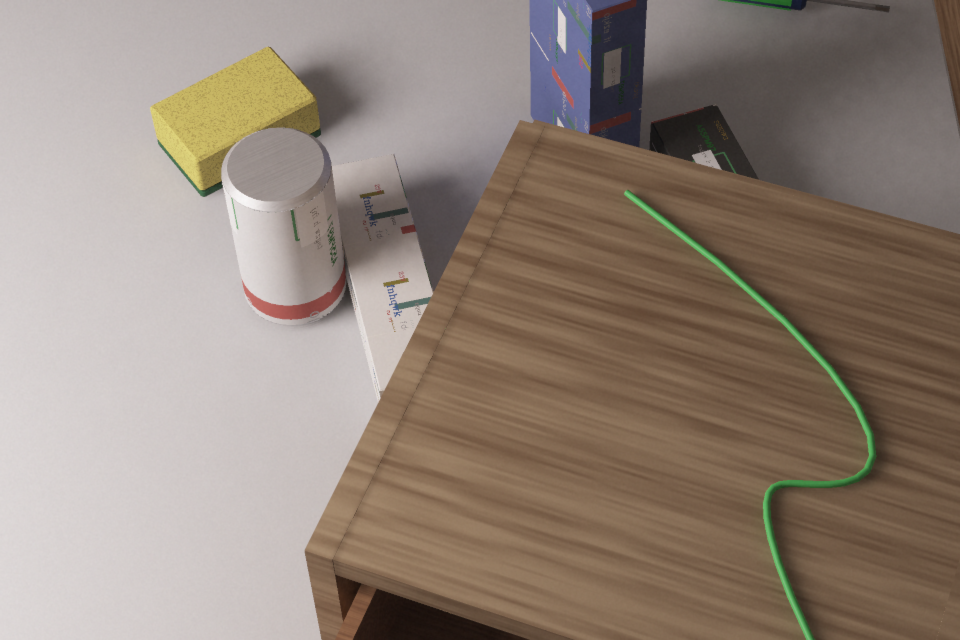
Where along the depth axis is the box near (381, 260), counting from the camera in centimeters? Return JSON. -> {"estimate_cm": 128}
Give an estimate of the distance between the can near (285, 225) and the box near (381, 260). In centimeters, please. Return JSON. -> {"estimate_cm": 9}
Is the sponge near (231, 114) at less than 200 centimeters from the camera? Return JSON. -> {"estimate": true}
